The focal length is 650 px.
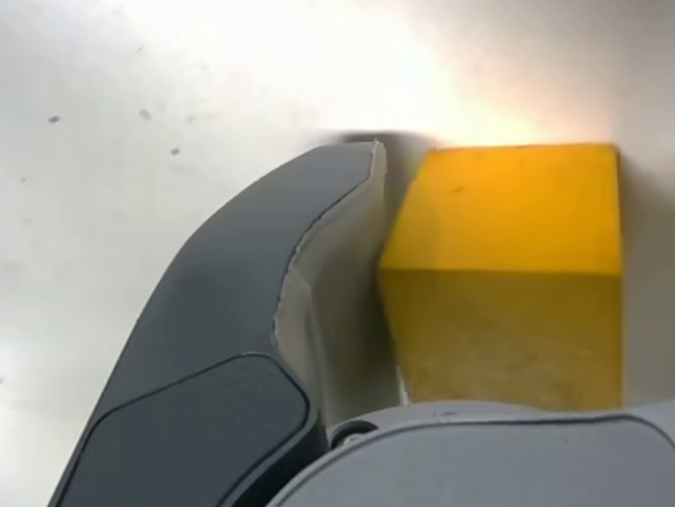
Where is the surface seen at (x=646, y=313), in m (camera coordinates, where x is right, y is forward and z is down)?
(0.073, 0.148, 0.014)

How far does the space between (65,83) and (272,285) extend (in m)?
0.102

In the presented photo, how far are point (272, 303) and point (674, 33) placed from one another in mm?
84

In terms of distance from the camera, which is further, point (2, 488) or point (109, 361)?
point (2, 488)

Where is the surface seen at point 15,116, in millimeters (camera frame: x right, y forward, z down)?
(-83, 169, -36)

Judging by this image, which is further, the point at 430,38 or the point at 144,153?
the point at 144,153

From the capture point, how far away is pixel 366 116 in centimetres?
13.6

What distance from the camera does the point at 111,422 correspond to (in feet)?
0.242

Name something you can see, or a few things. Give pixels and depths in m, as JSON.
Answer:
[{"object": "yellow cube", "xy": [507, 274], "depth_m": 0.105}]

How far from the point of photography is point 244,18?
0.428 feet

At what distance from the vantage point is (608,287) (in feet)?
0.328

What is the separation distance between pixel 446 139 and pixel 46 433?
0.232 meters

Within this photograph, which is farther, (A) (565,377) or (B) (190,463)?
(A) (565,377)

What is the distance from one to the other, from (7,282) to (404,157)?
0.491 ft

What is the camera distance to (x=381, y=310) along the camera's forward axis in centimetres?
12.3

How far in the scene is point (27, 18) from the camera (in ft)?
0.484

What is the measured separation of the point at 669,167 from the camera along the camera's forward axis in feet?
0.402

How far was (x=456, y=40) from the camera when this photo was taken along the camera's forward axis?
12.0cm
